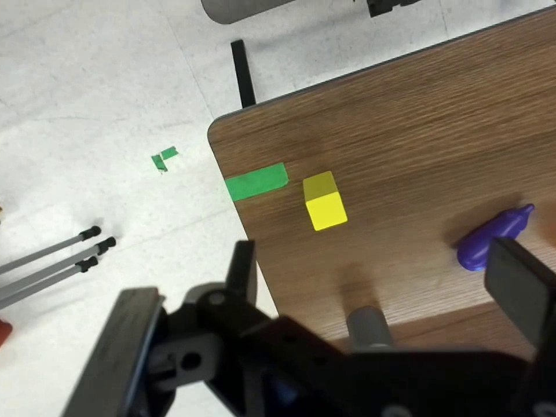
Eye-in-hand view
Along the optical axis, the point at (158, 110) is offset behind the point at (281, 211) by sixty-two centimetres.
The depth of the point at (94, 26) exceeds that of the point at (362, 371) by ninety centimetres.
The direct distance between the point at (344, 399) and the point at (94, 26) works out to one hundred ten centimetres.
